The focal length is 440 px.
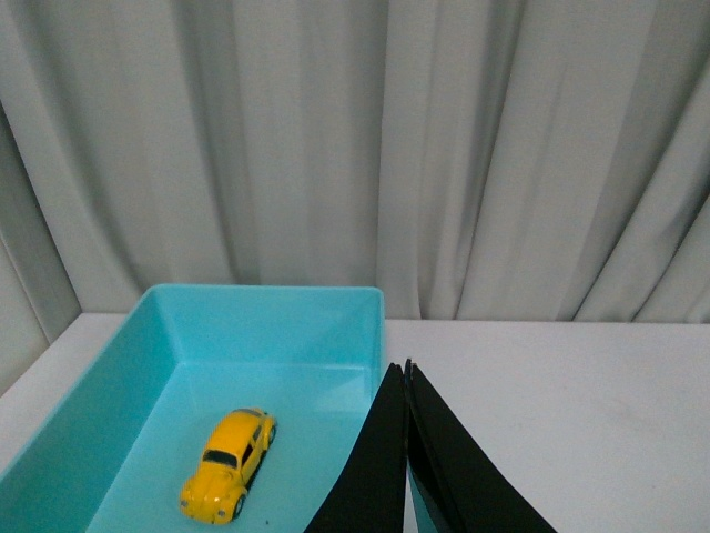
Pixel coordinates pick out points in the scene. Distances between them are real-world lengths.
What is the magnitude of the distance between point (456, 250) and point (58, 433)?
0.393 meters

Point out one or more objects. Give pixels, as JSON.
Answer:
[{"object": "teal bin", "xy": [267, 303]}]

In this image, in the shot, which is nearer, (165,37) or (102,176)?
(165,37)

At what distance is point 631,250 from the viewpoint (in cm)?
47.5

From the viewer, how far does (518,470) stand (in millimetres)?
383

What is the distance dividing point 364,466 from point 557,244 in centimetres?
46.3

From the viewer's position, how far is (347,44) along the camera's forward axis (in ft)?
1.236

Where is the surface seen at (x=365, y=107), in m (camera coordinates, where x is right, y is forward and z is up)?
(0.010, 0.407, 0.153)

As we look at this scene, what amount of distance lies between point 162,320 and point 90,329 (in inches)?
6.00

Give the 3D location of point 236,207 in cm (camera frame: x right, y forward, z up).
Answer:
(-12.5, 47.1, 7.0)

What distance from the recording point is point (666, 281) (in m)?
0.503

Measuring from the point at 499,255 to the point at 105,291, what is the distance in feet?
1.523

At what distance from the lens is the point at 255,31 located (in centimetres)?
36.5

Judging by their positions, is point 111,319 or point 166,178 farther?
point 111,319

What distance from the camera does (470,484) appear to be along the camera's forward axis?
2.54 inches

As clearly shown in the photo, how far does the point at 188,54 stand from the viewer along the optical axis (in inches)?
14.92

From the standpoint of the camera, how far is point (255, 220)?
18.52 inches

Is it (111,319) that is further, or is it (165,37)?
(111,319)
